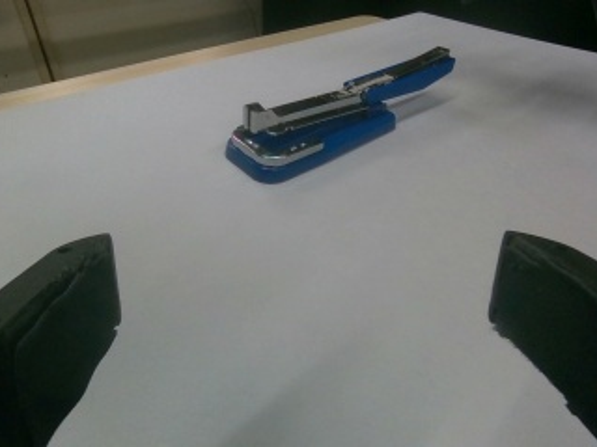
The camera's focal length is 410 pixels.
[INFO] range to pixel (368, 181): 272 mm
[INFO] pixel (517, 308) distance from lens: 89 mm
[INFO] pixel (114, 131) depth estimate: 305 mm
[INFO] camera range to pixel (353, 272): 210 mm
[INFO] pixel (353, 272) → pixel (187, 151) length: 154 mm
